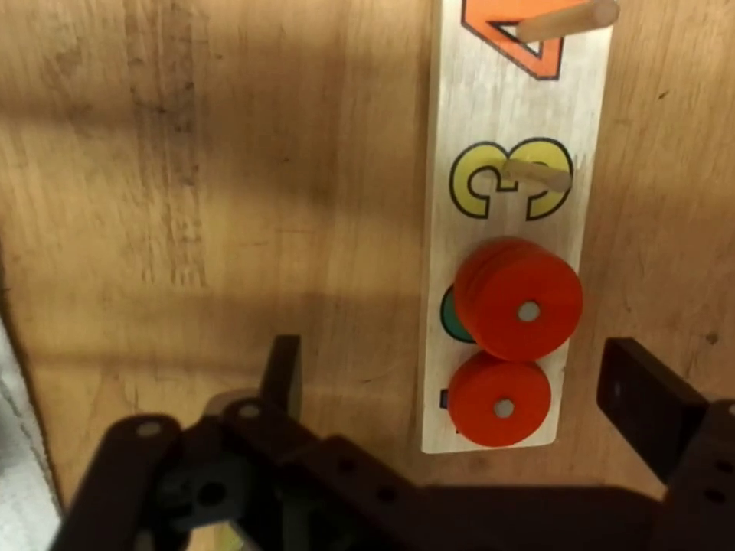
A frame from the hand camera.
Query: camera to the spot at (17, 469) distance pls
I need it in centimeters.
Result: 19.4
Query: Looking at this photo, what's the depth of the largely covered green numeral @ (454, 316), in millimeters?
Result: 196
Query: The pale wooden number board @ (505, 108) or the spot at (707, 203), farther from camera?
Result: spot at (707, 203)
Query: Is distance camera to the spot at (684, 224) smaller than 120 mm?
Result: no
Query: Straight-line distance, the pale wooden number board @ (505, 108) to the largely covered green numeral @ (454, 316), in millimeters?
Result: 70
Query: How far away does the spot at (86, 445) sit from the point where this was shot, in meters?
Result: 0.204
